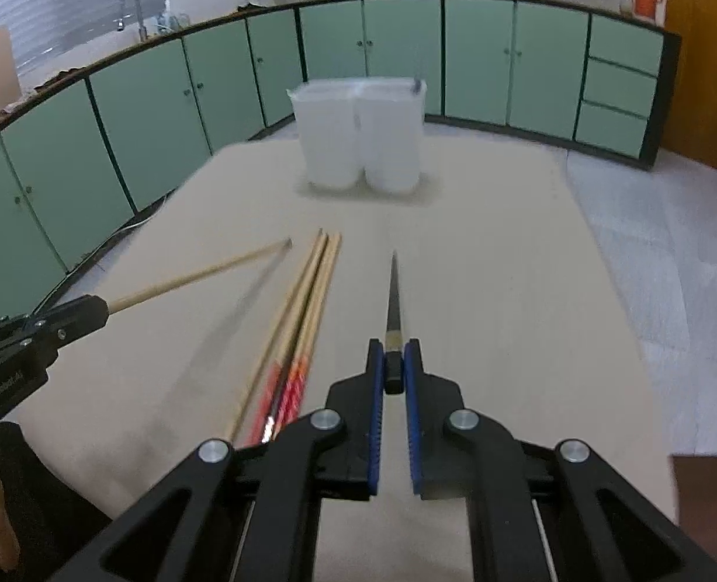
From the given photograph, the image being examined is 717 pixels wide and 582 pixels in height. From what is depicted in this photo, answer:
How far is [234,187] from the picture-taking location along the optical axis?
47.3cm

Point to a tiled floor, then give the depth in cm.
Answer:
[683,255], 92.2 cm

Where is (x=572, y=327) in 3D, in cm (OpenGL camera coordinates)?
(17.3, -3.3, -25.5)

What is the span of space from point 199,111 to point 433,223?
159.1 centimetres

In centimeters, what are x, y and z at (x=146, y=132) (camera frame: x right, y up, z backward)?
(-95.8, 66.9, -127.5)

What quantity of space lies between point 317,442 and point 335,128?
370 millimetres

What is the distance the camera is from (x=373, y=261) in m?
0.336

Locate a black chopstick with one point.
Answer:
(392, 302)

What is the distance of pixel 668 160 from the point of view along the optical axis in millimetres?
1426

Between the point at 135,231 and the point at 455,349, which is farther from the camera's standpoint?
the point at 135,231

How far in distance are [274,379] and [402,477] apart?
0.113 metres

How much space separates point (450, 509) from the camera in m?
0.179

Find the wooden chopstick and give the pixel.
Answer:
(198, 275)

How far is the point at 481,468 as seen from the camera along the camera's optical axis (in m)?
0.061

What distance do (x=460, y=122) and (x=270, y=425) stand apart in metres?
1.927

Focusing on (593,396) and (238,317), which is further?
(238,317)

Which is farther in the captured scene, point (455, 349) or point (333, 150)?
point (333, 150)

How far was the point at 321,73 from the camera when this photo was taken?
1.945 metres

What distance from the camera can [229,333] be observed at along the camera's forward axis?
29.3 cm

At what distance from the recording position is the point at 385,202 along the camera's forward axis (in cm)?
40.4
